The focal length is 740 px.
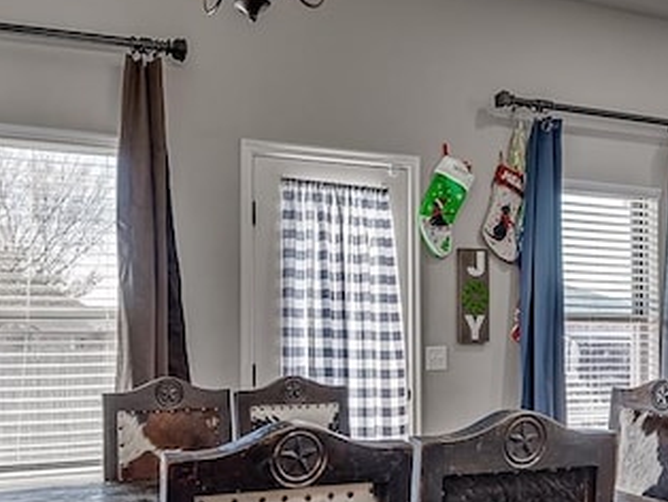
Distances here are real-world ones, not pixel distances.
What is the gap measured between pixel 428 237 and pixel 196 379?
4.48ft

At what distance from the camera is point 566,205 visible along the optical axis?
13.9 feet

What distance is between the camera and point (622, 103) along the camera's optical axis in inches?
175

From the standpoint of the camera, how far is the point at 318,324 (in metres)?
3.41

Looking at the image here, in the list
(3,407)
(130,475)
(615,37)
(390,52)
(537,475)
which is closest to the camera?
(537,475)

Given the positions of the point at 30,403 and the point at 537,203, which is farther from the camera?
the point at 537,203

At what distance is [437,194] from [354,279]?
0.65 meters

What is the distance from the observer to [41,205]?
9.61 ft

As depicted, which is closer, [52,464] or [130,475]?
[130,475]

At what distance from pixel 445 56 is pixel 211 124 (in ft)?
4.39

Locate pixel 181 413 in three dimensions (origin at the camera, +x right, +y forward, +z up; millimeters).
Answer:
(-504, 2358, -539)

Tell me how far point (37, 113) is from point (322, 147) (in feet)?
4.22

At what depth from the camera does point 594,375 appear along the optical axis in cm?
421

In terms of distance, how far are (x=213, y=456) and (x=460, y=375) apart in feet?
9.16

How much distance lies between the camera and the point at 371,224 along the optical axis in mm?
3595

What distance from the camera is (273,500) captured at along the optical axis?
1.17 m

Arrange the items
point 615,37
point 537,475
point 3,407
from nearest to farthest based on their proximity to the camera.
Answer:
point 537,475
point 3,407
point 615,37

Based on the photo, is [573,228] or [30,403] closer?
[30,403]

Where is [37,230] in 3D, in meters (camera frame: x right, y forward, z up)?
(-1.22, 2.92, 0.08)

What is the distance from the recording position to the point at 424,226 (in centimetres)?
374

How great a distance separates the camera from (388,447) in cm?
126

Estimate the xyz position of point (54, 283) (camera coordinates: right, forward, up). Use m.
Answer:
(-1.16, 2.93, -0.14)

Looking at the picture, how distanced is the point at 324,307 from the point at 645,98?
239 centimetres
